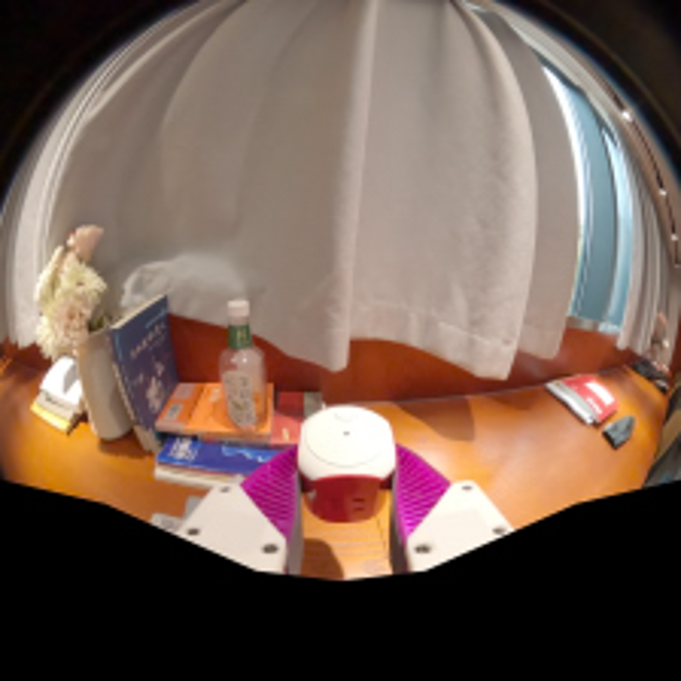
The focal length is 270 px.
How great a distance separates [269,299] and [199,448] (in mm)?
277

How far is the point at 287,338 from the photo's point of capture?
40.1 cm

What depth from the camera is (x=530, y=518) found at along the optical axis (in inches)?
10.46

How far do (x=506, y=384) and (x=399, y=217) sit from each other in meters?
0.54

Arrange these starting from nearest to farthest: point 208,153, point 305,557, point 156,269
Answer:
1. point 305,557
2. point 208,153
3. point 156,269

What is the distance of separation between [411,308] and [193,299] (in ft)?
1.31

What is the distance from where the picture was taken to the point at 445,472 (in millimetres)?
392

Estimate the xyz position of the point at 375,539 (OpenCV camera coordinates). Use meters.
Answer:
(0.046, 0.267, 0.278)

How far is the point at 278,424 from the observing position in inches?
16.93

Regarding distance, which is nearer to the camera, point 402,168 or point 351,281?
point 351,281

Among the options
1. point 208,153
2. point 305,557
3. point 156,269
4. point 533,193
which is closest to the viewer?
point 305,557

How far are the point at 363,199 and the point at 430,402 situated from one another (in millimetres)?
457

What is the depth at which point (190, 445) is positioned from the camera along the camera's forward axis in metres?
0.37

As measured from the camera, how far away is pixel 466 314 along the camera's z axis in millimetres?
401

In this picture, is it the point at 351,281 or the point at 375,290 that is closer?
the point at 351,281

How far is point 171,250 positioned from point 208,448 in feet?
1.20

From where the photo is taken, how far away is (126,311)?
0.37 m

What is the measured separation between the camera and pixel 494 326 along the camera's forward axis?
1.193 ft

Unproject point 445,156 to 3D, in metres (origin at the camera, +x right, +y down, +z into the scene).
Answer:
(0.183, -0.321, 0.356)

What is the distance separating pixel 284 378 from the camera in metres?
0.52

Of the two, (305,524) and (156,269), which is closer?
(305,524)

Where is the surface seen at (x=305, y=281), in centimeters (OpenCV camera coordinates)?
(-4.8, -7.9, 35.3)

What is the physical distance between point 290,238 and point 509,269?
1.075 feet
